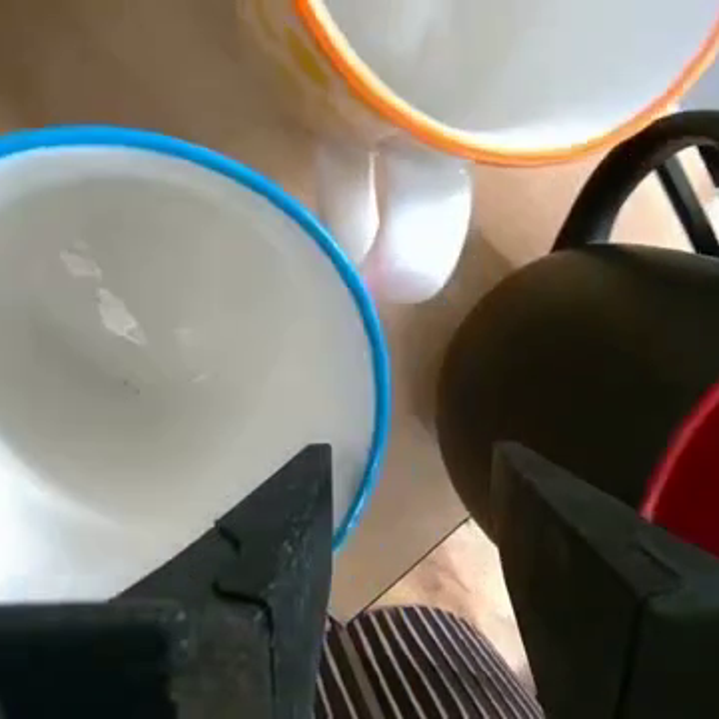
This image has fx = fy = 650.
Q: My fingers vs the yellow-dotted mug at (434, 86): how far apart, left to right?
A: From here, 1.2 cm right.
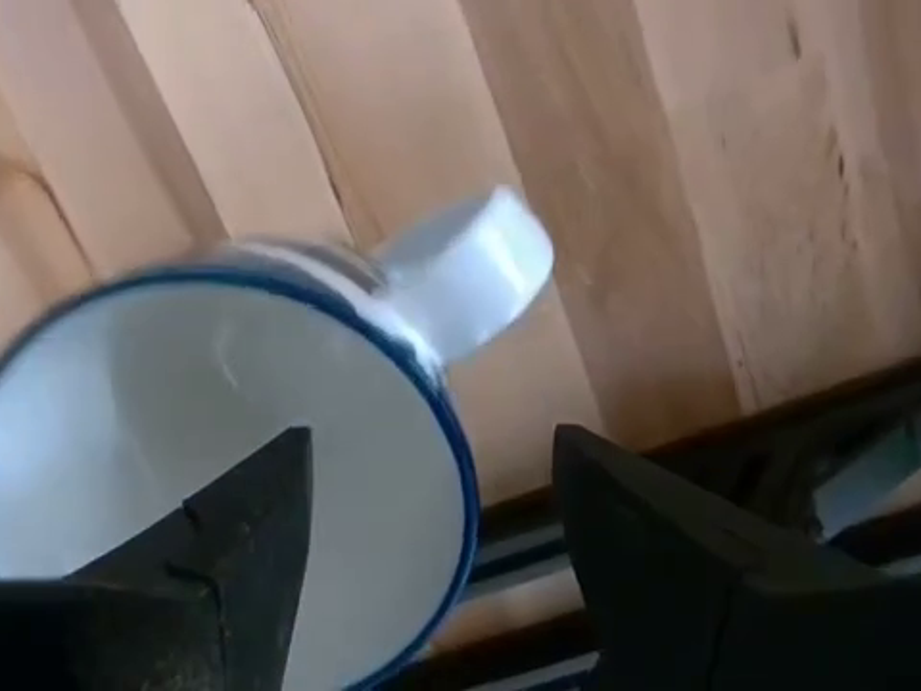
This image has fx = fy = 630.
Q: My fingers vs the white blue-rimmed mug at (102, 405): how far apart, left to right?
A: From here, 6.3 cm left.
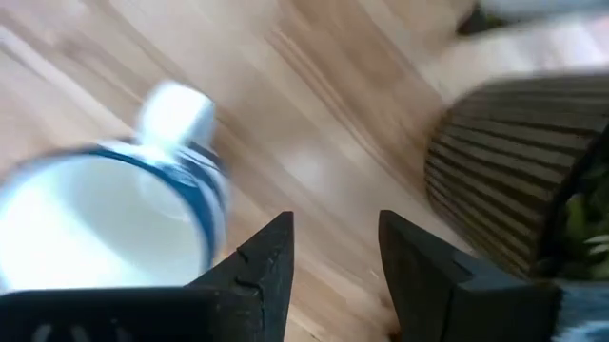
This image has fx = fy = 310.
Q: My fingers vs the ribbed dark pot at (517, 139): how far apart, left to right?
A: From here, 9.0 cm right.
